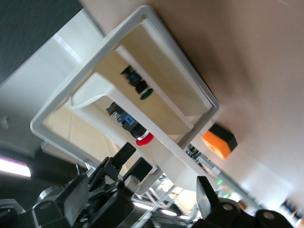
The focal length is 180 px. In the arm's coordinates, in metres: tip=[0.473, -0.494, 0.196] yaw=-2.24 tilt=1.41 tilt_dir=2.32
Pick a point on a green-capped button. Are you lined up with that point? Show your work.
Green-capped button: pixel (146, 94)
Spot straight below the gripper: (278, 30)
Offset right in the image: about -0.101 m
Offset up in the image: about -0.229 m
Image right, in the arm's axes = (cos(yaw), sin(yaw)) = (cos(-2.24), sin(-2.24)) = (-0.620, -0.784)
Image up, in the arm's axes = (-sin(yaw), cos(yaw)) = (0.784, -0.620)
Move = offset right * image right + offset up * image up = -0.101 * (-0.620, -0.784) + (-0.229) * (0.784, -0.620) = (-0.117, 0.221) m
New position = tip + move = (0.473, -0.494) + (-0.117, 0.221) = (0.356, -0.273) m
Length of the move = sqrt((-0.117)^2 + 0.221^2) = 0.250 m
Lined up (within 0.02 m)? 0.250 >= 0.02, so no
